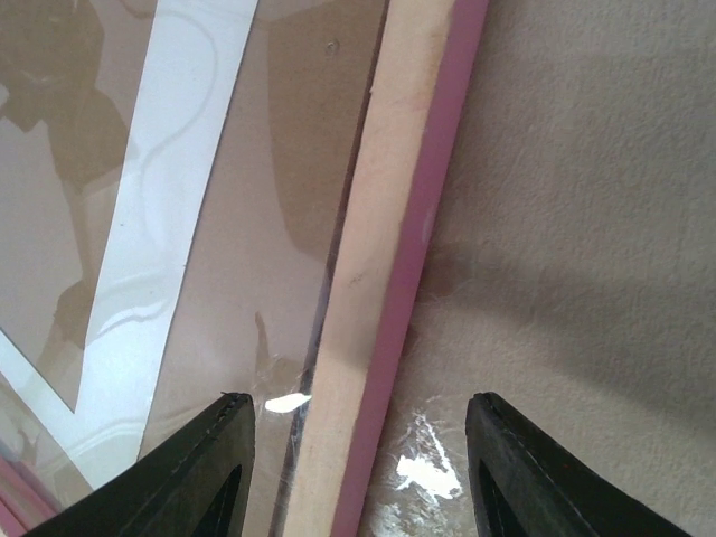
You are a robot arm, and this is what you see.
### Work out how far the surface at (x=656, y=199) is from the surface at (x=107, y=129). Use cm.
19.6

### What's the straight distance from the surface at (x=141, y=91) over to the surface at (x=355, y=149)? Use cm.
10.1

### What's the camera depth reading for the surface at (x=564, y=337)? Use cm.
10.3

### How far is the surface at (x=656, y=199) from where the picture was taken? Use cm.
9.2

